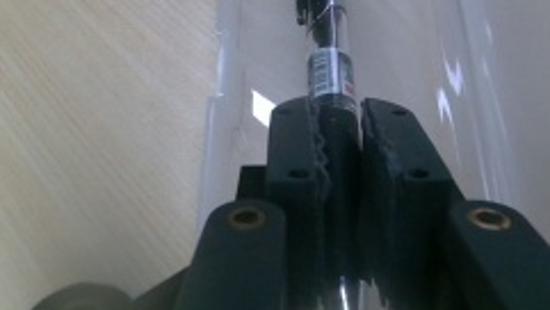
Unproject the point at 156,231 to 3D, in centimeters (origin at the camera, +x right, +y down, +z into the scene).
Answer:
(-3.4, 2.2, 14.5)

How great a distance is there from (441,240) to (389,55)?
0.310ft

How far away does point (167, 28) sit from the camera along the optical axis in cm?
17.4

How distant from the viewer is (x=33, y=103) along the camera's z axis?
170 mm

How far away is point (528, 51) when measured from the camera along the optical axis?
150 mm

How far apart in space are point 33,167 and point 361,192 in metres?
0.113

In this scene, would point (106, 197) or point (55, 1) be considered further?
point (55, 1)

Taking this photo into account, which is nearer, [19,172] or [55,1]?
[19,172]

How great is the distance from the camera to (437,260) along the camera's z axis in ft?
0.254

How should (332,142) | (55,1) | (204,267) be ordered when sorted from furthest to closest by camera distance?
(55,1), (332,142), (204,267)

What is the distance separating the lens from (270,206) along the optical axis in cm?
7.4

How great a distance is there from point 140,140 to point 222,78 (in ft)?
0.107

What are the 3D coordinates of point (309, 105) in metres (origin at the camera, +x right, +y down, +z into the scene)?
(0.007, -0.010, 0.100)

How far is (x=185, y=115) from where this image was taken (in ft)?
0.521

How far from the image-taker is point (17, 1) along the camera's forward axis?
0.191 metres

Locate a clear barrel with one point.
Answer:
[320,10]

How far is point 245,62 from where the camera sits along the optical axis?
16.3 centimetres

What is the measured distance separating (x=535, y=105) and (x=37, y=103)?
159 millimetres
